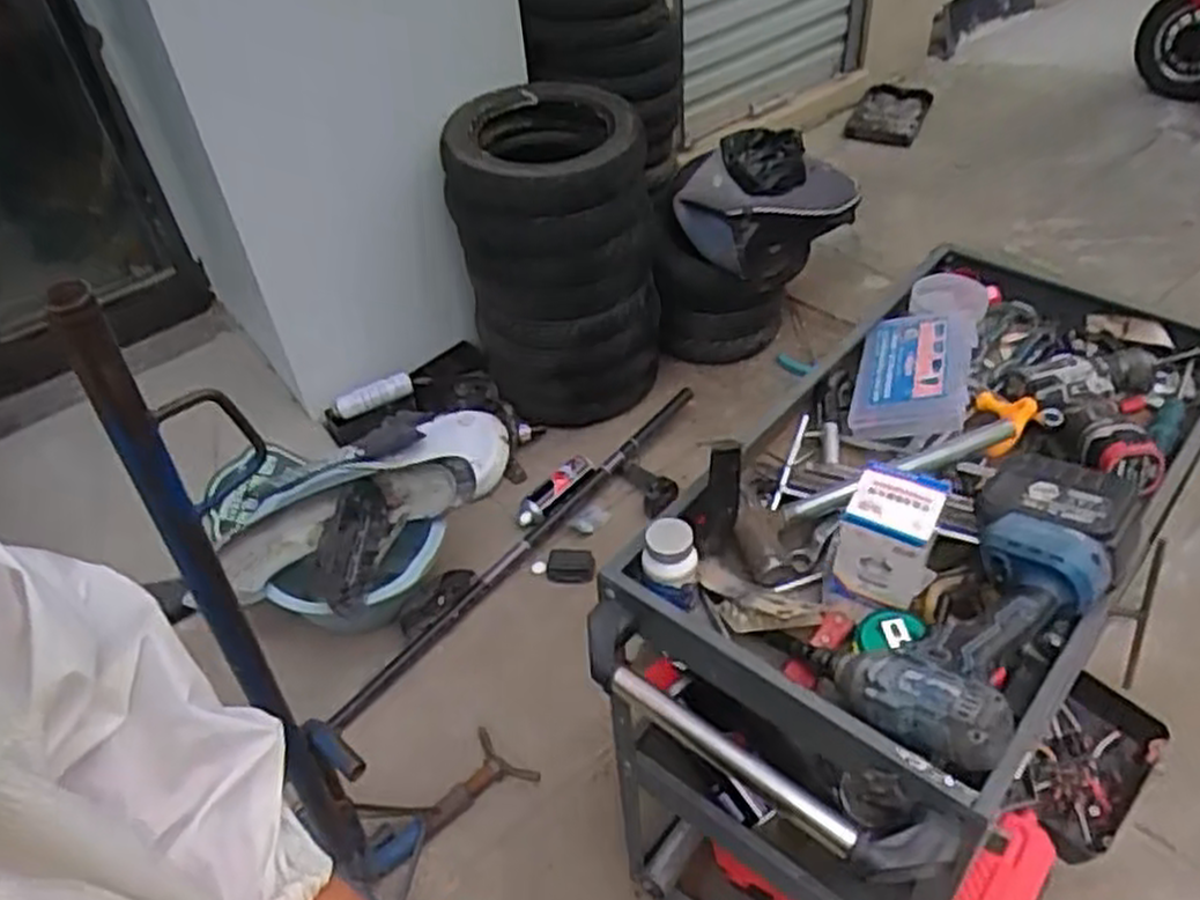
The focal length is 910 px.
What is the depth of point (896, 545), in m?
0.754
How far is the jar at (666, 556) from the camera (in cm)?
78.4
